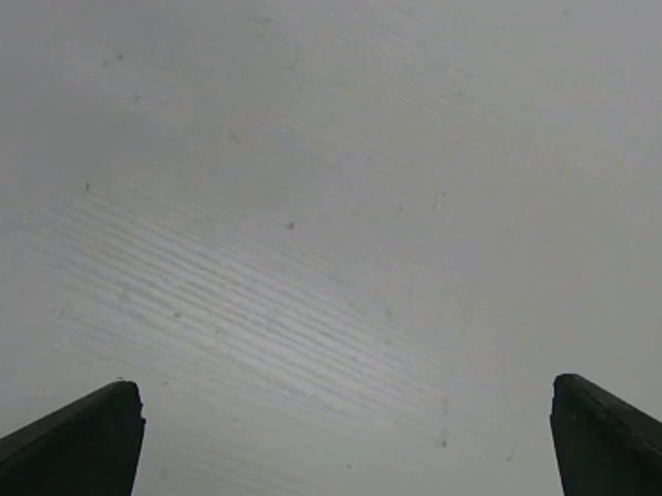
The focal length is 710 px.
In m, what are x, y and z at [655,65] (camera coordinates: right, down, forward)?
(0.192, -0.108, 0.417)

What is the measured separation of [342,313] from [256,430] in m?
0.07

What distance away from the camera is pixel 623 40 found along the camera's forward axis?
0.41m

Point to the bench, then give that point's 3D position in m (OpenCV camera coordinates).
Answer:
(331, 225), at (0.001, -0.010, 0.330)

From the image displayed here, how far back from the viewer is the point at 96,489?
12.4cm

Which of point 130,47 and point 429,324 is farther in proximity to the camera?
point 429,324

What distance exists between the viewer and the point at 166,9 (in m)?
0.32

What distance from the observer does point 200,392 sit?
29.7 cm

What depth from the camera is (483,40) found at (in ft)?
1.24

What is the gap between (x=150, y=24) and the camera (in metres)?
0.32

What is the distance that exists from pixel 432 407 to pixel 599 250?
0.433ft

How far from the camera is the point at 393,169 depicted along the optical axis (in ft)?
1.13

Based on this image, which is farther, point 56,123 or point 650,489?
point 56,123

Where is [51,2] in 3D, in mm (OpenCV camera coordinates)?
(-115, -101, 307)

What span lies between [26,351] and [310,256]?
123mm

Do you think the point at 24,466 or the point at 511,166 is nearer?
the point at 24,466

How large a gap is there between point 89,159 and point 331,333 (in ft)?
0.41

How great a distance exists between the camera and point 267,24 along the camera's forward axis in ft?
1.11
